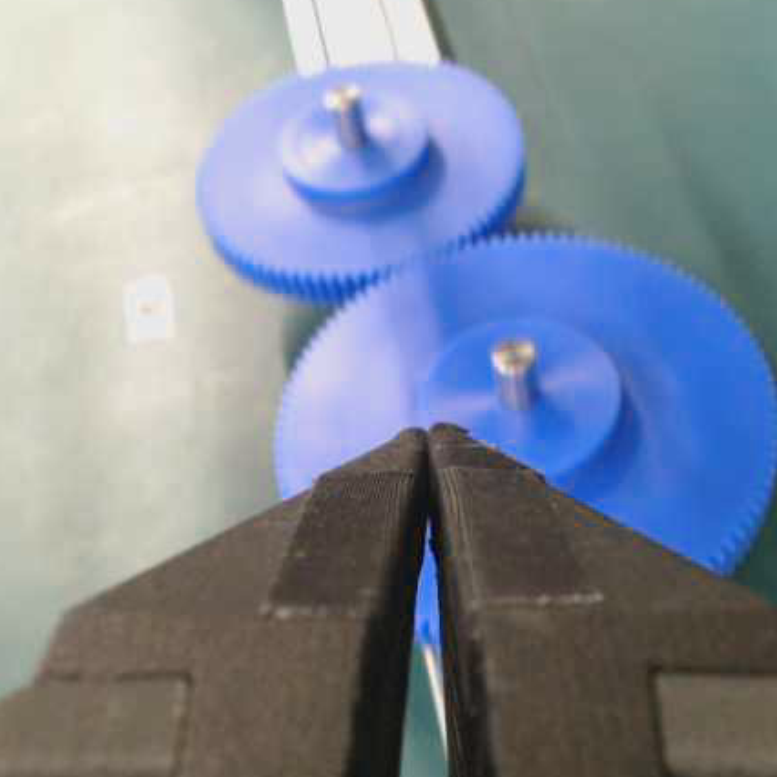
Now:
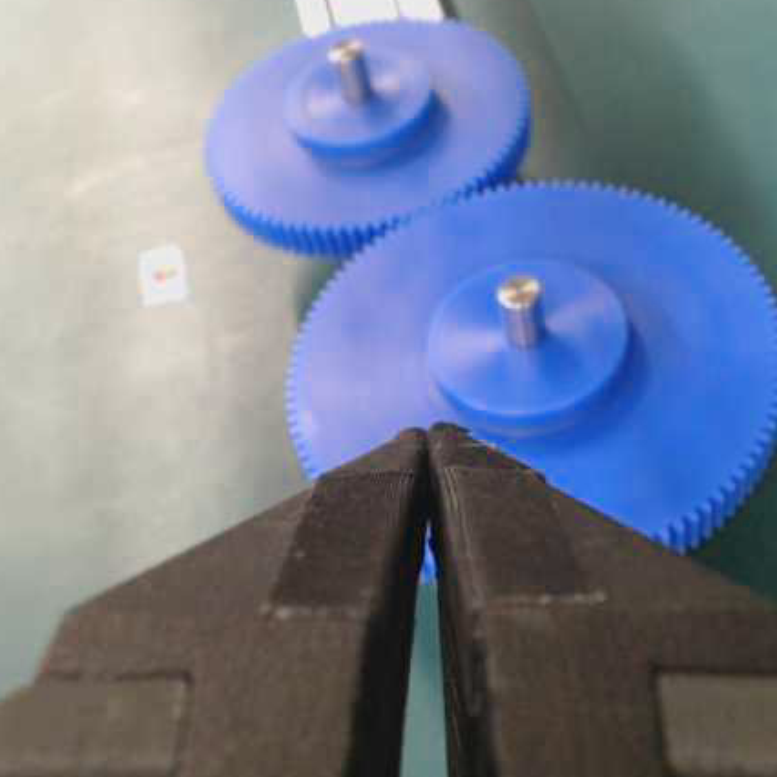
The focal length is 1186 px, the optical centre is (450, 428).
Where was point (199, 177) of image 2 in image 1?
[189, 209]
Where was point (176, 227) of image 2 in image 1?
[164, 259]
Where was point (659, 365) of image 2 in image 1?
[651, 431]
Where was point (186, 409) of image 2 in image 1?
[170, 449]
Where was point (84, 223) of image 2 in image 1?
[71, 251]
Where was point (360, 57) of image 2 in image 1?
[356, 103]
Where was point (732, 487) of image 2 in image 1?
[722, 558]
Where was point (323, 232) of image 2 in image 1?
[315, 277]
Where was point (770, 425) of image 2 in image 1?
[762, 497]
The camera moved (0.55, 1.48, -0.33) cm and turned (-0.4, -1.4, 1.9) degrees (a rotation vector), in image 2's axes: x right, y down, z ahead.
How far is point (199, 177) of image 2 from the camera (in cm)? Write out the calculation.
Match in image 1: (189, 209)
Lens distortion: small
Corrected for the turn = (189, 209) rotated by (0.4, 1.4, -1.9) degrees = (212, 210)
Parallax in y = 210 - 177 = 33 px
Pixels from centre = 210 - 428 = -218 px
Depth = (focal length × move down - pixels from centre × move ahead) / parallax = (1186 × 1.48 - (-218) × (-0.33)) / 33 = (1755.28 - 71.94) / 33 = 1683.34 / 33 = 51.0 cm
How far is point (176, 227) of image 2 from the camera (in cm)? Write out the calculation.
Match in image 1: (164, 259)
Lens distortion: small
Corrected for the turn = (164, 259) rotated by (0.4, 1.4, -1.9) degrees = (189, 261)
Parallax in y = 261 - 227 = 34 px
Pixels from centre = 261 - 428 = -167 px
Depth = (focal length × move down - pixels from centre × move ahead) / parallax = (1186 × 1.48 - (-167) × (-0.33)) / 34 = (1755.28 - 55.11) / 34 = 1700.17 / 34 = 50.0 cm
